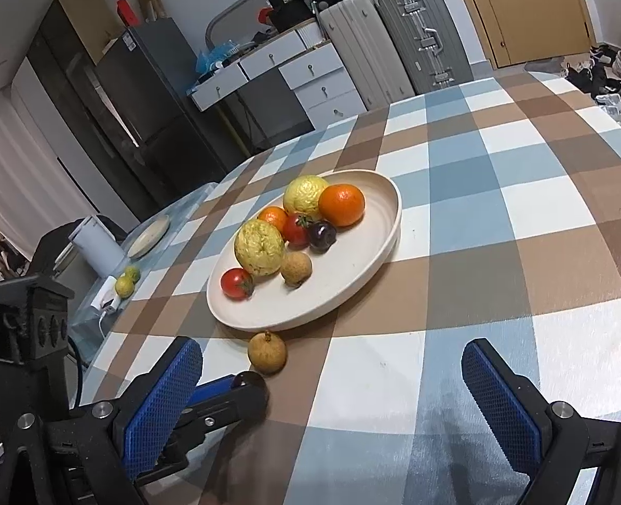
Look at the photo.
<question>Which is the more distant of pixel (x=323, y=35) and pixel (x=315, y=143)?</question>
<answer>pixel (x=323, y=35)</answer>
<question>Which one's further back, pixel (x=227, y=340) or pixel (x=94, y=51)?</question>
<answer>pixel (x=94, y=51)</answer>
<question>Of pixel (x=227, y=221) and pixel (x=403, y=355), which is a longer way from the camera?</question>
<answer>pixel (x=227, y=221)</answer>
